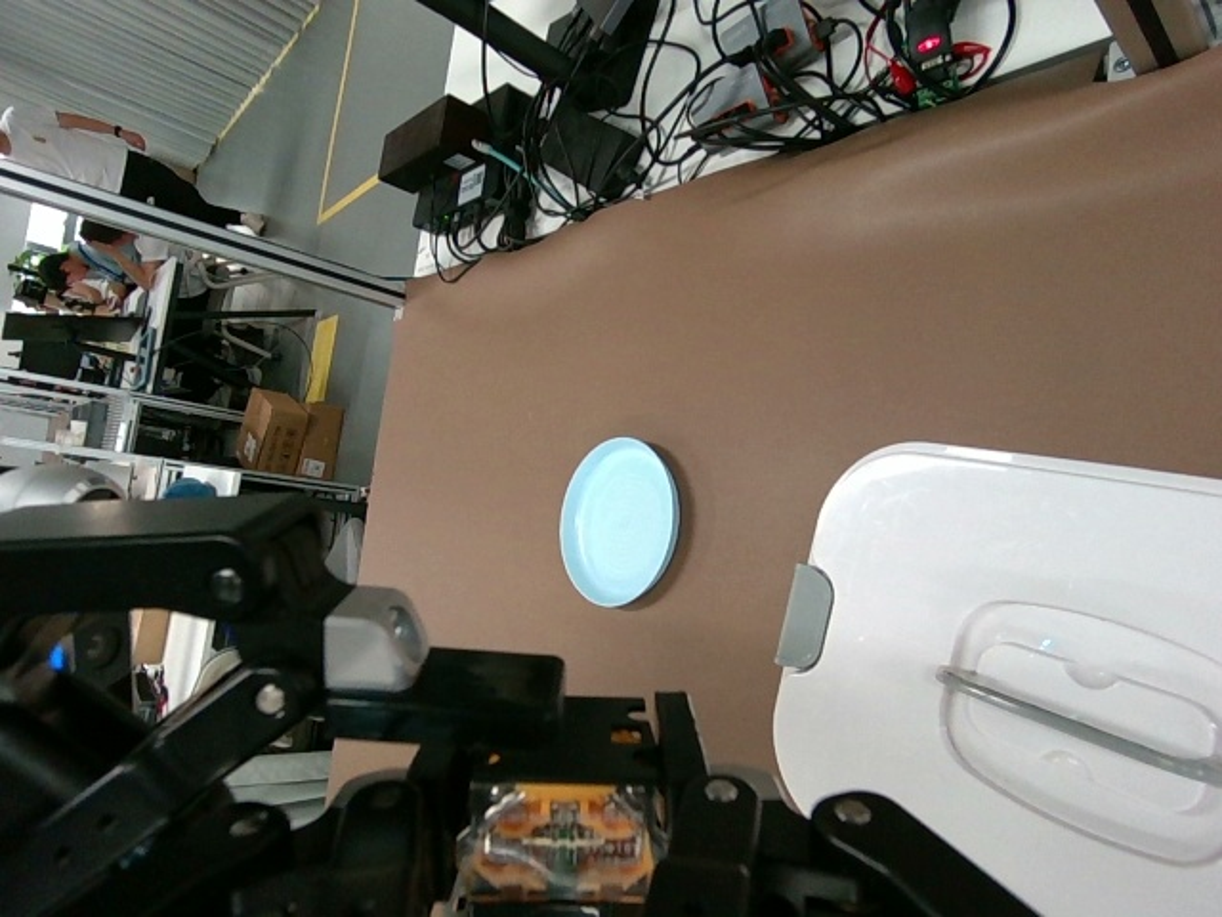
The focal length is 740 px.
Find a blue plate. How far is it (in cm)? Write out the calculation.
Pixel: (621, 497)
Opposite edges: (619, 438), (619, 604)
Span in pixels = 604 - 438 = 166 px
True span ≈ 18.2 cm
Distance = focal length × true span / span in pixels = 740 × 18.2 / 166 = 81.1 cm
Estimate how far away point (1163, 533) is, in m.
0.33
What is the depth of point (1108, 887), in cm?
32.5
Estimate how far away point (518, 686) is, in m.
0.15
